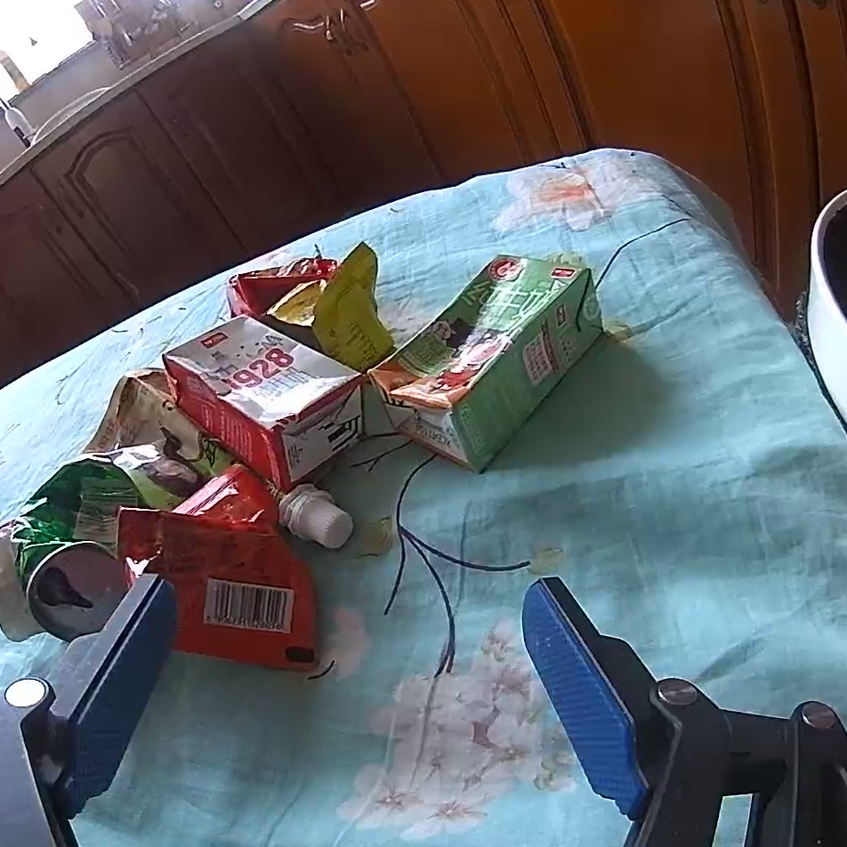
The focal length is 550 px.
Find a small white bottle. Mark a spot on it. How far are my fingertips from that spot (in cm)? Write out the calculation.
Where the fingertips would meet: at (348, 585), depth: about 12.9 cm
Small white bottle: at (316, 520), depth: about 19.0 cm
Forward = object depth - fingertip depth = 19.0 - 12.9 = 6.1 cm
Right of the fingertips: about -1.1 cm
Down from the fingertips: about -0.7 cm
Distance = sqrt(forward^2 + right^2 + down^2) = sqrt(6.1^2 + (-1.1)^2 + (-0.7)^2) = 6.2 cm
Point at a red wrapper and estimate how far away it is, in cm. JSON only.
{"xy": [227, 582], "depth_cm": 16.2}
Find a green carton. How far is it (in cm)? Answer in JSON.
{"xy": [496, 359], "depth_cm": 17.4}
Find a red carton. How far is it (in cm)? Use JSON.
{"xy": [271, 395], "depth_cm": 20.3}
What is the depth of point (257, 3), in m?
1.056
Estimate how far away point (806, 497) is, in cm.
11.1
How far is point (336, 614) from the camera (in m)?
0.175
